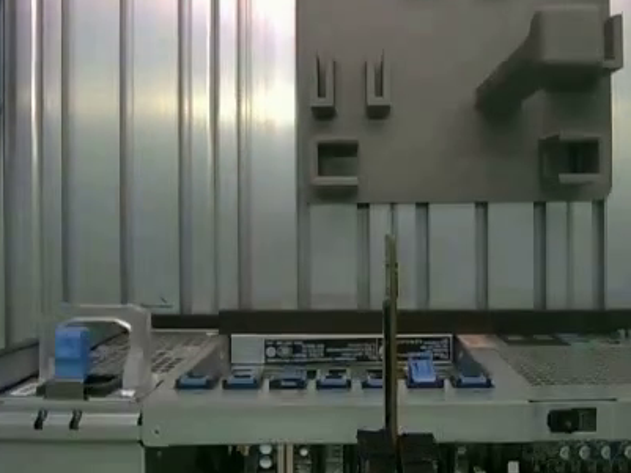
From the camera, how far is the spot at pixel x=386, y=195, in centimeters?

About 41.1 centimeters.

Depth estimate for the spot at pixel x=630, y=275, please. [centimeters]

About 40.7 centimeters.

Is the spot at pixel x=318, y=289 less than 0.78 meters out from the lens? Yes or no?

Yes

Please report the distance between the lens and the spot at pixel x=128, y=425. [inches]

The depth is 10.0 inches.

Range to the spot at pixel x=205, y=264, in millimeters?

Depth: 424 millimeters.

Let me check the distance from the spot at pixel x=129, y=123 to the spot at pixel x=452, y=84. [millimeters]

Roughly 217 millimeters in a straight line.

